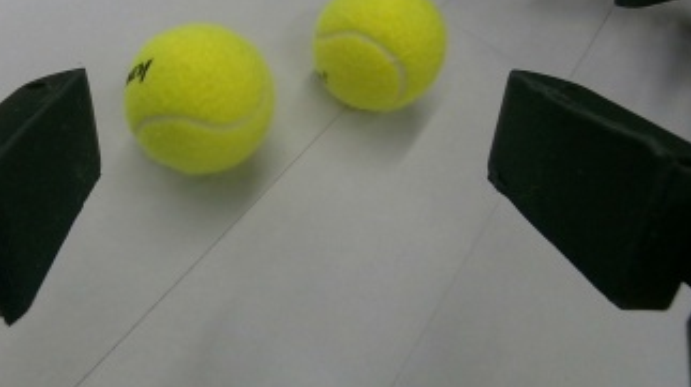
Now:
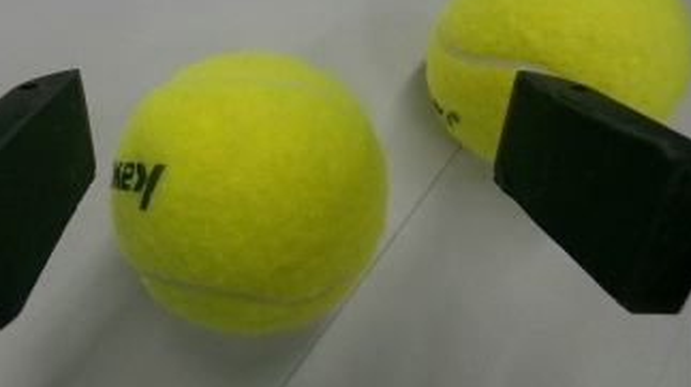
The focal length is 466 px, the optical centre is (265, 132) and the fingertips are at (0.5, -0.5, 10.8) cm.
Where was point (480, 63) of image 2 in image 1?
[333, 37]
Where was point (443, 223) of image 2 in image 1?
[331, 151]
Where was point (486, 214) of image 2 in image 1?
[361, 147]
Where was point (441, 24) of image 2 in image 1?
[320, 27]
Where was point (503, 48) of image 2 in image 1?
[350, 29]
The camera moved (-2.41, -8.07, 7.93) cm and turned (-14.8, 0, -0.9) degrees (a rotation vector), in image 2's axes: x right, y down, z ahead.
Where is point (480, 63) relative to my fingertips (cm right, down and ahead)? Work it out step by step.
Match in image 1: (333, 37)
Lens distortion: small
Corrected for the turn = (333, 37) rotated by (14.8, 0, 0.9) degrees = (342, -97)
Disparity in y = -97 - 63 = -160 px
Pixels from centre = -97 - 132 = -229 px
Depth = (focal length * move down - pixels from centre * move ahead) / disparity = (466 * (-8.07) - (-229) * 7.93) / (-160) = (-3760.62 - (-1815.97)) / (-160) = -1944.65 / (-160) = 12.2 cm
Right of the camera = (x - centre x) * depth / focal length = (480 - 265) * 12.2 / 466 = 5.6 cm
Down from the camera = (y - centre y) * depth / focal length = (63 - 132) * 12.2 / 466 = -1.8 cm
Offset = (right, down, depth) - fingertips = (5.6, -1.8, 12.2) - (0.5, -0.5, 10.8) = (5.1, -1.3, 1.4) cm
Between the fingers? no
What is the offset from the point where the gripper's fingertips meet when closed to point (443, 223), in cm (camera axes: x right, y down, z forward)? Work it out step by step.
Match in image 1: (331, 151)
Lens distortion: small
Corrected for the turn = (331, 151) rotated by (14.8, 0, 0.9) degrees = (333, 30)
Disparity in y = 30 - 223 = -193 px
Pixels from centre = 30 - 132 = -102 px
Depth = (focal length * move down - pixels from centre * move ahead) / disparity = (466 * (-8.07) - (-102) * 7.93) / (-193) = (-3760.62 - (-808.86)) / (-193) = -2951.76 / (-193) = 15.3 cm
Right of the camera = (x - centre x) * depth / focal length = (443 - 265) * 15.3 / 466 = 5.8 cm
Down from the camera = (y - centre y) * depth / focal length = (223 - 132) * 15.3 / 466 = 3.0 cm
Offset = (right, down, depth) - fingertips = (5.8, 3.0, 15.3) - (0.5, -0.5, 10.8) = (5.3, 3.5, 4.5) cm
Between the fingers? no
